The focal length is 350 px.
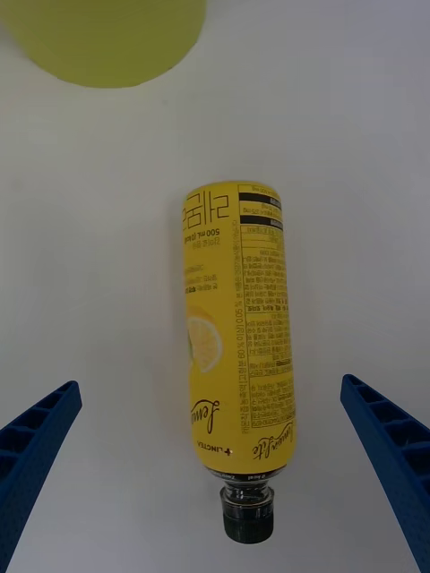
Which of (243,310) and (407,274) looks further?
(407,274)

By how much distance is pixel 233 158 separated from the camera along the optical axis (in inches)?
10.52

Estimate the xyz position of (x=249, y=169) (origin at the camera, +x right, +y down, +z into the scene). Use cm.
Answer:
(2.7, -9.0, 26.6)

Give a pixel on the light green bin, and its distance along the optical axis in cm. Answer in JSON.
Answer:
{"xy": [107, 40], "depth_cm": 22.3}

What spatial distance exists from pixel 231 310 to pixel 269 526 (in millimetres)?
127

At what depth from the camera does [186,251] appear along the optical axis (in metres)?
0.21

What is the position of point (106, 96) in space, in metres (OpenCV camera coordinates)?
(-0.083, -0.148, 0.269)

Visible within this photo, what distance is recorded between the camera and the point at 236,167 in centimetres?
26.6

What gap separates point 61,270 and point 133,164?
9.5 centimetres

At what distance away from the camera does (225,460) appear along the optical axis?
0.617ft

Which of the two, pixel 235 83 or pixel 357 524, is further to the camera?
pixel 235 83

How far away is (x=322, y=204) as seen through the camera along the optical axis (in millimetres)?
264

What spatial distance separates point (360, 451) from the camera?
24.0cm

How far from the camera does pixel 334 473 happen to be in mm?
240

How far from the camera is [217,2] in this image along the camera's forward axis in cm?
28.6

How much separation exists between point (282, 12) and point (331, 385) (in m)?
0.30

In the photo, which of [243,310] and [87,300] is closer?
[243,310]

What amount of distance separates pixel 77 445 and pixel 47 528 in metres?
0.06
